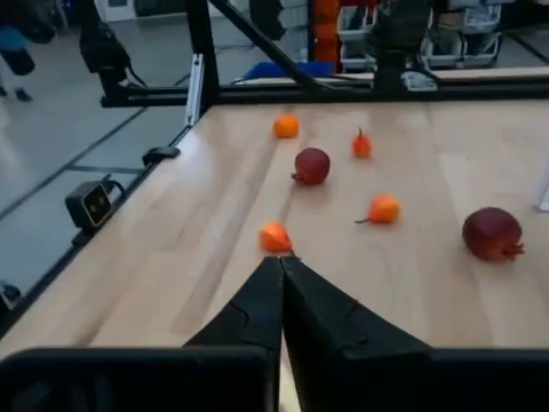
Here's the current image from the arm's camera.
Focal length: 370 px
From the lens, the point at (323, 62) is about 99 inches away.
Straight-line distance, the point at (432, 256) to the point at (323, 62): 93 inches.
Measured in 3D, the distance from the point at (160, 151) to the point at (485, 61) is 86 inches.
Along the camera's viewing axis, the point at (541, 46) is 132 inches out.
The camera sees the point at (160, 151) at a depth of 24 inches.
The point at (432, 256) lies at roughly 15 inches from the camera.
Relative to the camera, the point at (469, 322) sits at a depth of 13 inches.
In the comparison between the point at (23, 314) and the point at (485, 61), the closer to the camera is the point at (23, 314).
